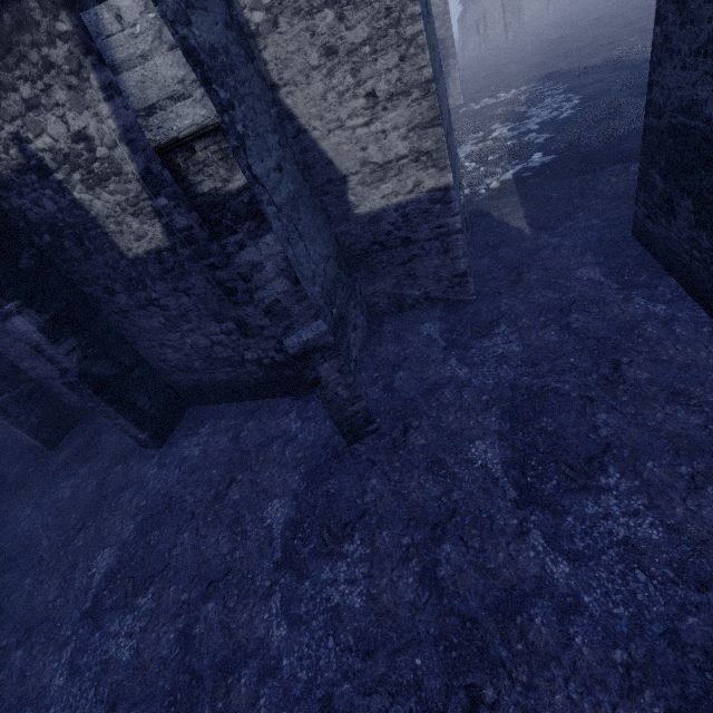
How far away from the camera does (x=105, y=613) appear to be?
5.38 m

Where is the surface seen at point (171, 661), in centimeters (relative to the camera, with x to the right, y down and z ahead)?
(-236, 387, 453)

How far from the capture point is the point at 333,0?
5.15 metres

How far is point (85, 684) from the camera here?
4.70 meters

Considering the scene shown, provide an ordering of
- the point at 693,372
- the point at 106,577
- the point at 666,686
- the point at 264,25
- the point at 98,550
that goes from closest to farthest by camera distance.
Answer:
the point at 666,686 → the point at 693,372 → the point at 264,25 → the point at 106,577 → the point at 98,550

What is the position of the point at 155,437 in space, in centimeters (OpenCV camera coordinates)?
(-446, 179, 791)

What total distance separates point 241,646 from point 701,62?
9439 mm

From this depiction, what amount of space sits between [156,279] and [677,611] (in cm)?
800

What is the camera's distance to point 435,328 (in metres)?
7.71

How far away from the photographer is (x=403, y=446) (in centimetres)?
570

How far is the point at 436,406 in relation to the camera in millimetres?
6082

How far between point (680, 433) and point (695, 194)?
11.7ft

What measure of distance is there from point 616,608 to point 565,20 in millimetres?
67447

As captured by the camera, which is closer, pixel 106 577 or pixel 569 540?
pixel 569 540

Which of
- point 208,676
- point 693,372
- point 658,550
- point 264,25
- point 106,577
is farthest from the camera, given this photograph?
point 106,577

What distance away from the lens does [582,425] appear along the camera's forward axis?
4910 mm

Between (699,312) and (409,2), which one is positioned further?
(699,312)

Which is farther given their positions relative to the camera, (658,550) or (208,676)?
(208,676)

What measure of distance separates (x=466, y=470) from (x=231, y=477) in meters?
4.19

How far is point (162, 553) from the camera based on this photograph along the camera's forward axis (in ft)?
19.2

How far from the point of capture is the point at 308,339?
473 centimetres

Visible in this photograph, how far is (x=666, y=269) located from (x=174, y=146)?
7999 mm

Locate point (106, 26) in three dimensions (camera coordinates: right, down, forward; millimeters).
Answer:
(-2466, -3257, 3516)
